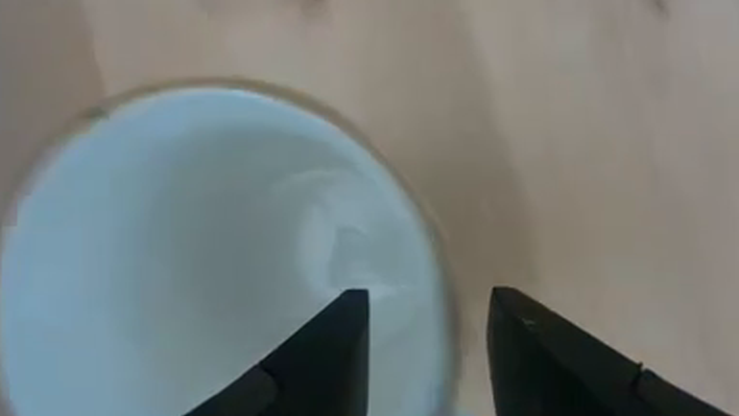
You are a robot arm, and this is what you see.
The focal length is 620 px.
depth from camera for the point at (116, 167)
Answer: 0.136 m.
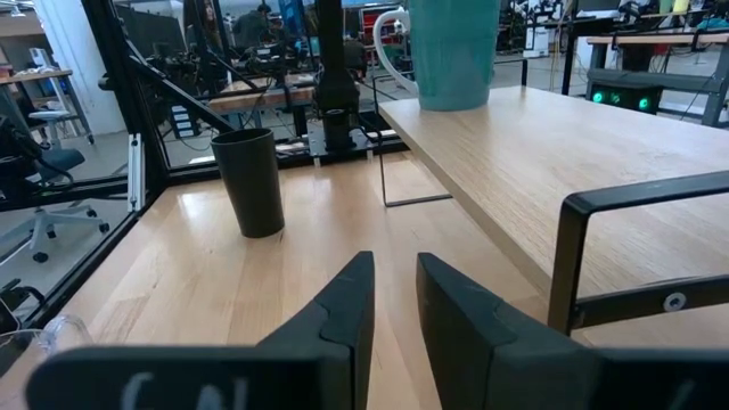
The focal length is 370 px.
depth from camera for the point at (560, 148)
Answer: 0.250 m.
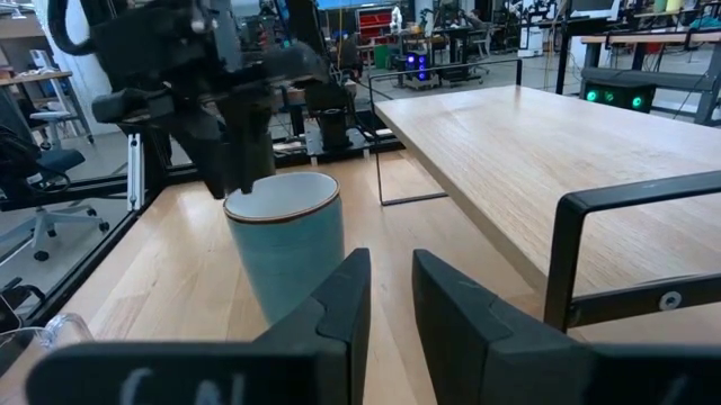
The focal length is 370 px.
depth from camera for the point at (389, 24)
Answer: 3.518 m.
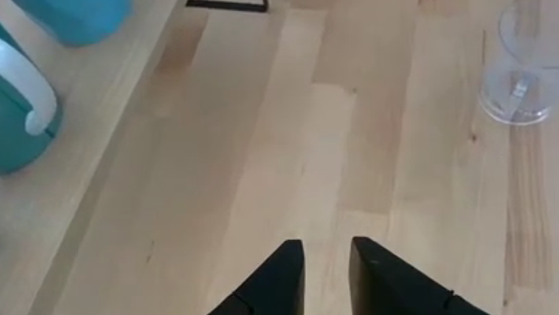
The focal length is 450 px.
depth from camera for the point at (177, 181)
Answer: 0.437 m.
